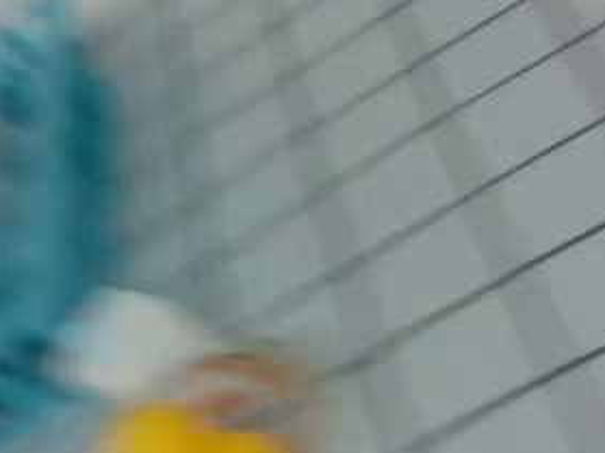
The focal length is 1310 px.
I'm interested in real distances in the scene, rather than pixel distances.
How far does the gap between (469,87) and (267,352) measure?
110 millimetres

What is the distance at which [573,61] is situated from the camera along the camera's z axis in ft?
1.262

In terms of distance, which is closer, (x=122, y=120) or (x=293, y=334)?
(x=293, y=334)

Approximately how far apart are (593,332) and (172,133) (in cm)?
20.4

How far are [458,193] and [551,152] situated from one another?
0.028 metres

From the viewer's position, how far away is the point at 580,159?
357 mm

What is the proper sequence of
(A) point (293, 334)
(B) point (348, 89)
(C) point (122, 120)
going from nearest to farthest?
(A) point (293, 334), (B) point (348, 89), (C) point (122, 120)

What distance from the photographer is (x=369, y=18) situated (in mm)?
455

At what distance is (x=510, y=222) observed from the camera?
0.355 m

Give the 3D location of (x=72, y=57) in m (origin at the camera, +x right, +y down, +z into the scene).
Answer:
(-0.087, -0.064, 0.494)

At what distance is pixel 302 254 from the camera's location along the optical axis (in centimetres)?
39.3

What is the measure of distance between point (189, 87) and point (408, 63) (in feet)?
0.320

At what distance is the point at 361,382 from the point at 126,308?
0.249 ft

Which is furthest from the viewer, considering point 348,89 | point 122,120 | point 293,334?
point 122,120

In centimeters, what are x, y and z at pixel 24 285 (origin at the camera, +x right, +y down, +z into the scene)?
(-8.1, 1.7, 37.8)

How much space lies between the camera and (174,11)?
1.740 ft

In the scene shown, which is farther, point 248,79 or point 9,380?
point 248,79

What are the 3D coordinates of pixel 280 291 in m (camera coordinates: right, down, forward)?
(-0.006, 0.019, 0.387)

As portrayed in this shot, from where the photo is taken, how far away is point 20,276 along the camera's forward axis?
384mm

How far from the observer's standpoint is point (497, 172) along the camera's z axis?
0.370 meters

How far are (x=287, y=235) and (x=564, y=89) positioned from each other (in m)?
0.092

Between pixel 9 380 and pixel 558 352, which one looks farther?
pixel 9 380

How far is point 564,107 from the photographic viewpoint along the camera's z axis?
0.374m
